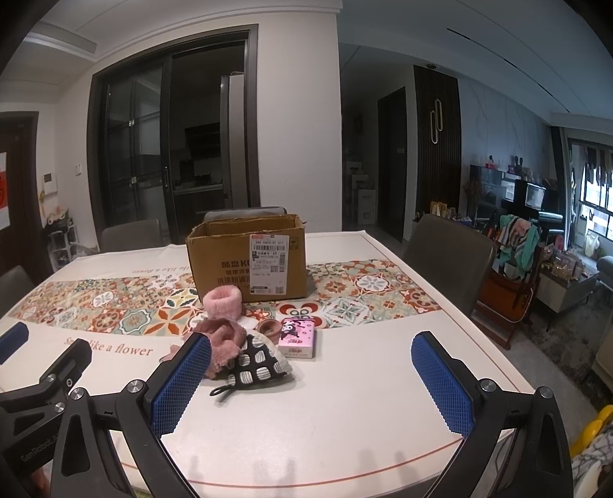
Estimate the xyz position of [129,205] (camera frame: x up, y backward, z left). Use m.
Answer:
(0.395, -1.640, 1.500)

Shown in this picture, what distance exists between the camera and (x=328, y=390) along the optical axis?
0.278m

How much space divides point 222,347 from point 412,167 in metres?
2.866

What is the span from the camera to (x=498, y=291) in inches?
46.71

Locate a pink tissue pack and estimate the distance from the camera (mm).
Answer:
[297,337], 343 mm

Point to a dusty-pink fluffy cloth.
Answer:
(225,338)

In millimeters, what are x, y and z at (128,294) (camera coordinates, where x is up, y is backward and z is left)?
(-113, -512, 474)

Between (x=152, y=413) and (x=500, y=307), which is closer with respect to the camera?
(x=152, y=413)

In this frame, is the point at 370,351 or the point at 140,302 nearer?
the point at 370,351

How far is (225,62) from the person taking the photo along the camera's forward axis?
6.524 feet

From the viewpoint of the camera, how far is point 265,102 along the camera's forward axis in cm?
143.8

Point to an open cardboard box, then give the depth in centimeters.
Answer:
[246, 262], 45.2 centimeters

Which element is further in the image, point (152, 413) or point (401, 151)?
point (401, 151)

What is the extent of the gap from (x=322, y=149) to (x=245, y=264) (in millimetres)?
1369

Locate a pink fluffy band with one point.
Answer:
(223,302)

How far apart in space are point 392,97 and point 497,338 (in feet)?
10.179

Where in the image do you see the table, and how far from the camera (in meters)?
(346,404), 0.254 meters

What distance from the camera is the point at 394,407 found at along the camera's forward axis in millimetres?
240

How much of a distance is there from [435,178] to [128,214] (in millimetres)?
3160

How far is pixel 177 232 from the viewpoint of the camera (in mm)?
1760

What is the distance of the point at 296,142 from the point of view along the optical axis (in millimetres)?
1559

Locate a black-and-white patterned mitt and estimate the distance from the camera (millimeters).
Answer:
(256, 364), 282 millimeters

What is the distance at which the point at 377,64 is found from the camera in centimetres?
222.7
